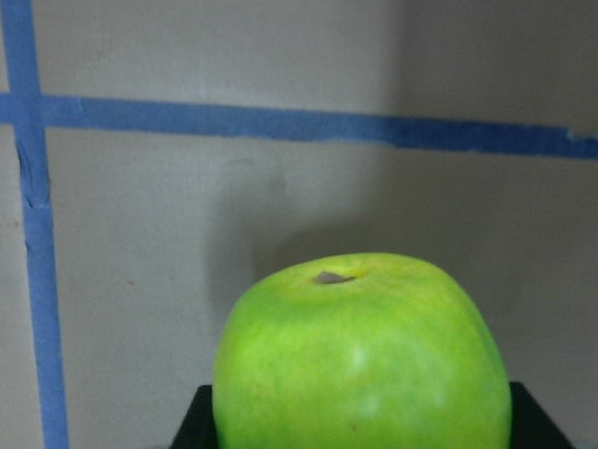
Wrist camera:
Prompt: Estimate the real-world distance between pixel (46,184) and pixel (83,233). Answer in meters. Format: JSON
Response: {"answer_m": 0.020}

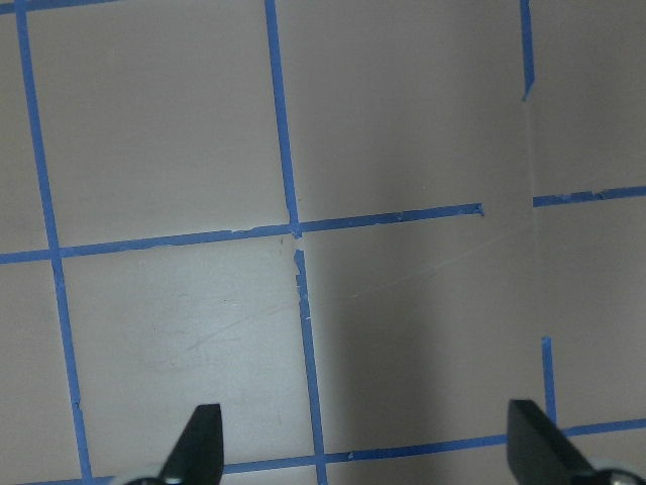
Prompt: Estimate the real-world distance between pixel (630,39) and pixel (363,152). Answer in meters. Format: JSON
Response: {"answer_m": 0.278}

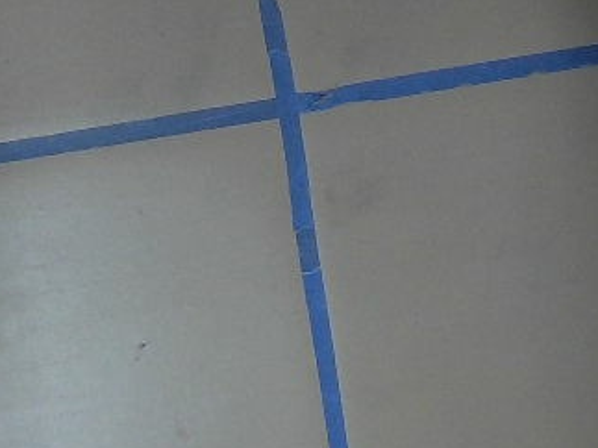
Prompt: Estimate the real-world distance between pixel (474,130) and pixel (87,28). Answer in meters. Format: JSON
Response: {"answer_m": 0.193}

